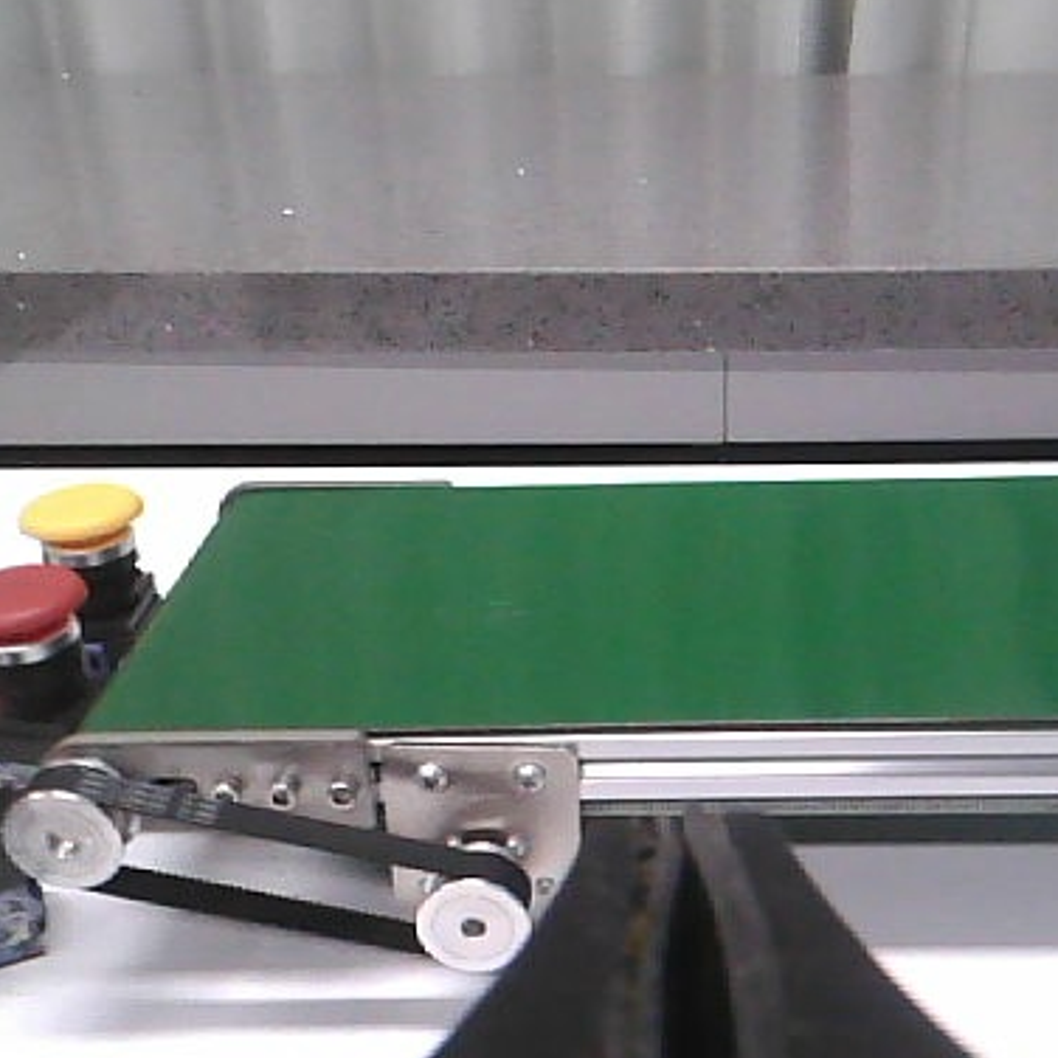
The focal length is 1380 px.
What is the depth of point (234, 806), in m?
0.331
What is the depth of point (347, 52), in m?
1.136
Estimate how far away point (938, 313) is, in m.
0.626
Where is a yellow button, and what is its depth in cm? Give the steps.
Location: (91, 513)
Opposite edges: (21, 516), (136, 516)
Size in the image = 136 - 21 = 115 px
Actual size ~ 3.6 cm
Distance from the camera = focal length * actual size / size in the image = 1380 * 3.6 / 115 = 43.2 cm
